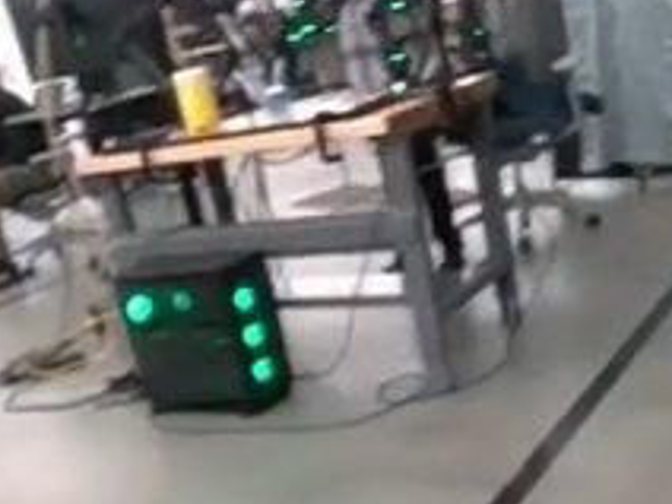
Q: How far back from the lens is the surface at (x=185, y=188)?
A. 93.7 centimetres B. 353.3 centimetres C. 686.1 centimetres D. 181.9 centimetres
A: B
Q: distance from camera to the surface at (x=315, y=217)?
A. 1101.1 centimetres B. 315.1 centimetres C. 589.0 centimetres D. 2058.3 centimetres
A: B
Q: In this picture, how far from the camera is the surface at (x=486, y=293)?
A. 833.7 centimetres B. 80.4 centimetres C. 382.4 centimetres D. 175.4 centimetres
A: C
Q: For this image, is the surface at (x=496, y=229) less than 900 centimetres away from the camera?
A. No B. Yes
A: B
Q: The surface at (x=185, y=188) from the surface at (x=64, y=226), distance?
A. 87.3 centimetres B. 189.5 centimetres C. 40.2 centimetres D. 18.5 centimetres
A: B
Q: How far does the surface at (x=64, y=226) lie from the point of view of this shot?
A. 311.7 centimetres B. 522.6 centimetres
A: B
